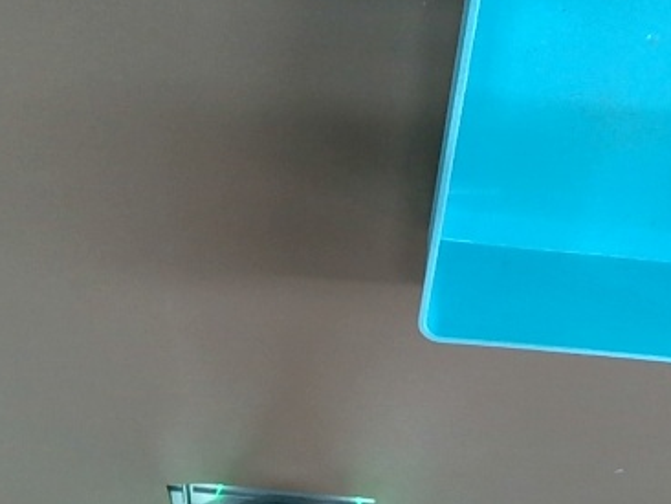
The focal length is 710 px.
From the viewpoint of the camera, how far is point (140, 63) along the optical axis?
1.468 feet

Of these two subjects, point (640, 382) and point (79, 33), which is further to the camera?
point (640, 382)

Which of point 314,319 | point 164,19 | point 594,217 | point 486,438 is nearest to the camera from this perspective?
point 164,19

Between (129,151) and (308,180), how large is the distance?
123 millimetres

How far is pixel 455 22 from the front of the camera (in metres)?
0.42

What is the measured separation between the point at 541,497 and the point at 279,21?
474 millimetres

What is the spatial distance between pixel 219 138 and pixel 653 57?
10.74 inches

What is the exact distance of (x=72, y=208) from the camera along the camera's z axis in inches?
19.99

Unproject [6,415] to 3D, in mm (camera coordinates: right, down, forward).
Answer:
(-295, 147, 631)

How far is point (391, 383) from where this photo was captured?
57.6cm

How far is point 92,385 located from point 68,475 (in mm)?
130

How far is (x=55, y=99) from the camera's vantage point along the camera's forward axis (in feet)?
1.52

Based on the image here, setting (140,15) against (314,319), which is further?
(314,319)

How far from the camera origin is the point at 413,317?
53.8 cm

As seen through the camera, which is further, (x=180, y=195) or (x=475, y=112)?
(x=180, y=195)

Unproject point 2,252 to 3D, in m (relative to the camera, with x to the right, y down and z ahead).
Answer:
(-0.250, 0.000, 0.534)

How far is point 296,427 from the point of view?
612 mm

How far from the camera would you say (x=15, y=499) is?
0.70 m

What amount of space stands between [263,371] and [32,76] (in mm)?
278

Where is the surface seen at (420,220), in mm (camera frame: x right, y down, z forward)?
(59, -21, 493)

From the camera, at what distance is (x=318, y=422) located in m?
0.61

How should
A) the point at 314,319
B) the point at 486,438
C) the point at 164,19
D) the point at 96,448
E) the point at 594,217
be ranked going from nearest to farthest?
the point at 164,19 < the point at 594,217 < the point at 314,319 < the point at 486,438 < the point at 96,448

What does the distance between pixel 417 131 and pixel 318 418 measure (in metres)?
0.27
